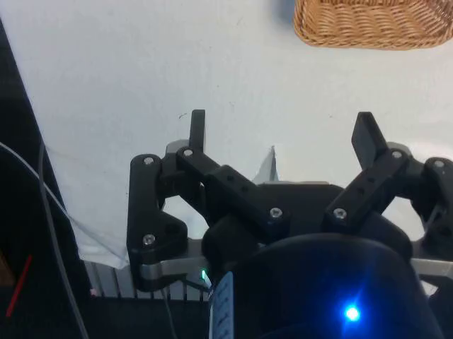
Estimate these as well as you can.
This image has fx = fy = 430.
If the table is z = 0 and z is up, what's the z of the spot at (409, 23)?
~30 millimetres
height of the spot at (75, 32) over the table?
~0 millimetres
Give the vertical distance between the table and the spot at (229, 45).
~0 millimetres
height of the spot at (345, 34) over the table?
~54 millimetres
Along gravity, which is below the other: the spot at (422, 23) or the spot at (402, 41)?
the spot at (422, 23)
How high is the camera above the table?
~531 millimetres
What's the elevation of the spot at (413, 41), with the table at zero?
~57 millimetres
